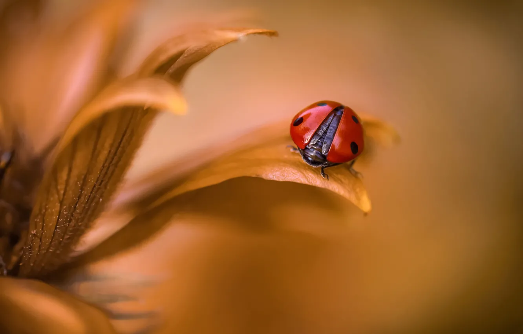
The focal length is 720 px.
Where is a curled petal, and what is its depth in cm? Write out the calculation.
Pixel: (207, 156)
Endpoints: (77, 247), (393, 132)
Apparent span = √((393 - 77)² + (247 - 132)²) = 336 px
Actual span ≈ 2.5 cm
Depth = focal length × actual span / apparent span = 720 × 2.5 / 336 = 5.4 cm
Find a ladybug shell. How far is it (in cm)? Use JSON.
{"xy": [342, 134], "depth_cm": 5.3}
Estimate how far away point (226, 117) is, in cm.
5.9
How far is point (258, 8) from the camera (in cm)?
6.2
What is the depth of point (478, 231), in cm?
5.4
